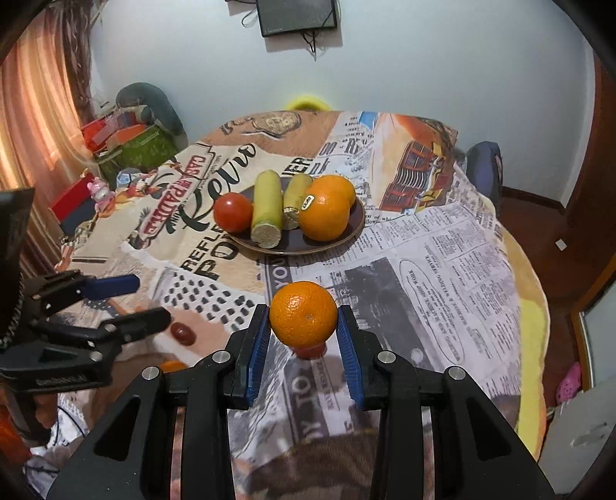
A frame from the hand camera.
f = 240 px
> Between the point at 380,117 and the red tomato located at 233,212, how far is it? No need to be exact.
47 centimeters
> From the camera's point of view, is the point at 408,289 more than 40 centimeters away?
no
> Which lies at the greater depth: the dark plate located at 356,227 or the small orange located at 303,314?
the dark plate
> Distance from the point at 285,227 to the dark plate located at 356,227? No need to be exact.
9 centimeters
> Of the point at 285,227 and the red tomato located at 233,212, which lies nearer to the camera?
the red tomato located at 233,212
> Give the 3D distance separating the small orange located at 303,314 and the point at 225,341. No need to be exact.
13 centimeters
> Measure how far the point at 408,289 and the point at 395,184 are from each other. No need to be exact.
20 centimeters
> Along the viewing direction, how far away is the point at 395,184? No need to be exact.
36 centimeters
